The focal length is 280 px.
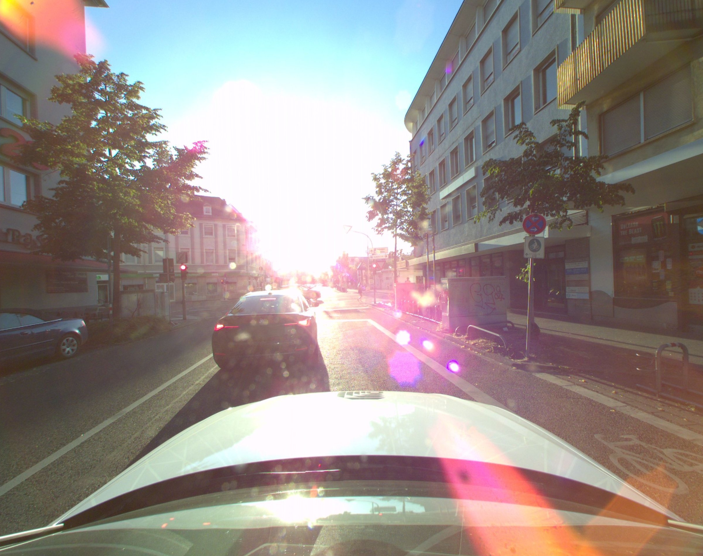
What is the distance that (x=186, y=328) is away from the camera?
12029 mm

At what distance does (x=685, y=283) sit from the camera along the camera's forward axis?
6.87 metres

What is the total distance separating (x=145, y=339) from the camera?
9.72 m

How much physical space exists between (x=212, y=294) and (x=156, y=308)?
2919 centimetres

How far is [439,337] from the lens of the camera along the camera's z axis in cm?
807

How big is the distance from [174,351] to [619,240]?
507 inches

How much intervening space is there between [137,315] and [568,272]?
17.1 metres

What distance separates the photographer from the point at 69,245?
962 centimetres

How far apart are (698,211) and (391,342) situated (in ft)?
25.6

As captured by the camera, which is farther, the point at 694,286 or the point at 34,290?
the point at 34,290

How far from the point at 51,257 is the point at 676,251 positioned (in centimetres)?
2064

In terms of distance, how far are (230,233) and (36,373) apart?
3768 cm

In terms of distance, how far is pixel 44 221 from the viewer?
458 inches

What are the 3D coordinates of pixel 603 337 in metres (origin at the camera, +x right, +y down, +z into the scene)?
(6.05, 1.42, 6.65)

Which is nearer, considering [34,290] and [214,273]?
[34,290]

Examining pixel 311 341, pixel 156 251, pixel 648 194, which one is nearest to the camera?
pixel 311 341

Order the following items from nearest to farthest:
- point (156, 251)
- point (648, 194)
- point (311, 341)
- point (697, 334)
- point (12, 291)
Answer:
point (311, 341)
point (697, 334)
point (648, 194)
point (12, 291)
point (156, 251)

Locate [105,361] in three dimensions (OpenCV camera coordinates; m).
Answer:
(-5.70, 1.92, 6.62)

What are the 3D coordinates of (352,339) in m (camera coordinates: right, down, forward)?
(0.02, 1.70, 7.86)

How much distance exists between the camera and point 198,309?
2308 centimetres

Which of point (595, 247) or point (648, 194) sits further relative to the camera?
point (595, 247)

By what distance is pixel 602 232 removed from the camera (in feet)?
29.1

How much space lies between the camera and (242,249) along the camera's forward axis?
4163 cm
